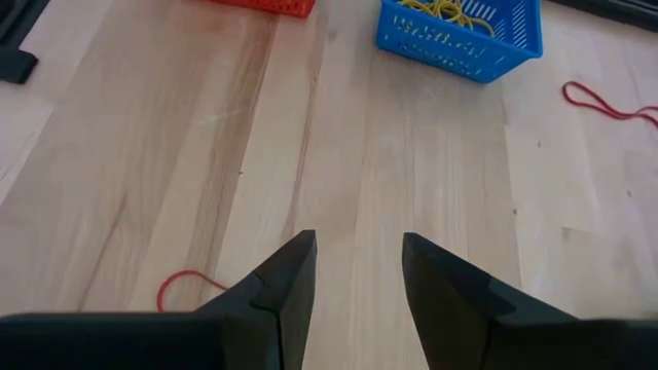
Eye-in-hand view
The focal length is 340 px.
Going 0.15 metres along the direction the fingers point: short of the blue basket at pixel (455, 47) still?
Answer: Yes
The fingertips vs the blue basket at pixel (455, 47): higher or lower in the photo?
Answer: The fingertips are lower in the photo.
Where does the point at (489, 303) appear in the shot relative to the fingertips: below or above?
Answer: In the shot, the point at (489, 303) is below the fingertips.
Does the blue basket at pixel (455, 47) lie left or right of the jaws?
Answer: Going by the photo, right.
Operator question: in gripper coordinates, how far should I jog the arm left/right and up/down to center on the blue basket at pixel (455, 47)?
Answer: Move 0.102 metres right and 0.068 metres up.
